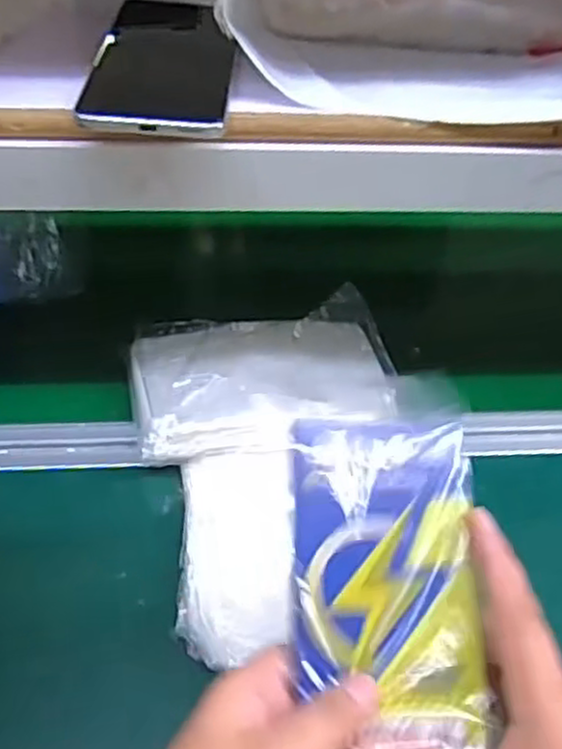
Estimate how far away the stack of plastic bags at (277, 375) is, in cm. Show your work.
Edges: (132, 412), (385, 350)
Actual size ≈ 19.3 cm
Size in pixels = √((385 - 132)² + (412 - 350)²) = 260 px
Focal length ≈ 750 px
Depth = focal length · actual size / size in pixels = 750 · 19.3 / 260 = 55.7 cm
